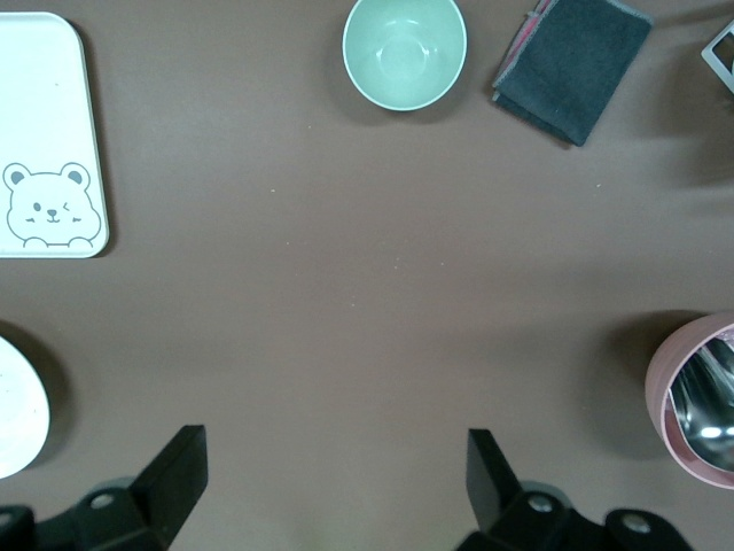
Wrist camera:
(1) what's the real distance the spot at [311, 164] to the spot at [37, 210]
(in inches)
Solution: 13.3 inches
(2) what's the real distance the spot at [225, 208] to the spot at [266, 400]
(in inches)
Solution: 9.8 inches
(3) what's the real distance the spot at [498, 155] to the spot at [375, 457]
(in inches)
Solution: 16.1 inches
(4) How far from the camera would you say the spot at [498, 155] is? (in inches)
Solution: 19.5 inches
(5) Guess how far the spot at [625, 448] is from the lens. (in inches)
Solution: 22.4 inches
